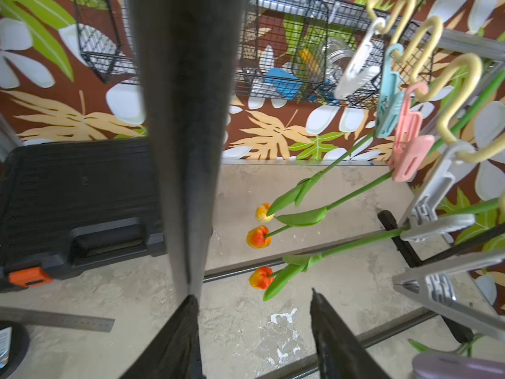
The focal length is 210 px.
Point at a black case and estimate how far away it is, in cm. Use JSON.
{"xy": [73, 217], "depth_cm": 38.1}
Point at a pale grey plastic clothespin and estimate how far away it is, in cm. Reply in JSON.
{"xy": [420, 217], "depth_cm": 13.9}
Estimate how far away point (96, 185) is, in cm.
42.6
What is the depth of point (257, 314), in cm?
42.4
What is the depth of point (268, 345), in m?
0.397
